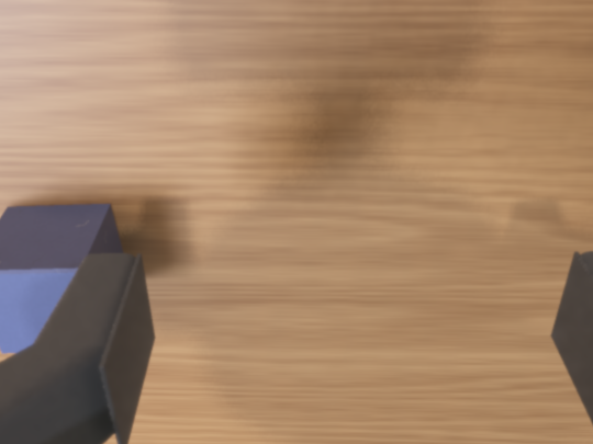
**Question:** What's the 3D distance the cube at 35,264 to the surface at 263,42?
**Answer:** About 62 millimeters.

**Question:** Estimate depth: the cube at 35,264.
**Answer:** Close to 129 millimeters.

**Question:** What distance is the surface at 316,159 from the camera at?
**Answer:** 139 millimeters, roughly.

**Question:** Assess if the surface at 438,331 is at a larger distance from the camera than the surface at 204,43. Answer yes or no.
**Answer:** Yes

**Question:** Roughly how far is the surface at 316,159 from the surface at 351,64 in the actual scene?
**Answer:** Straight line: 22 millimeters.

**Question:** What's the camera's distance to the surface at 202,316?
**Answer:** I'd say 167 millimeters.

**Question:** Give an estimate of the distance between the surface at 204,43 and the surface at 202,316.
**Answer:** I'd say 72 millimeters.

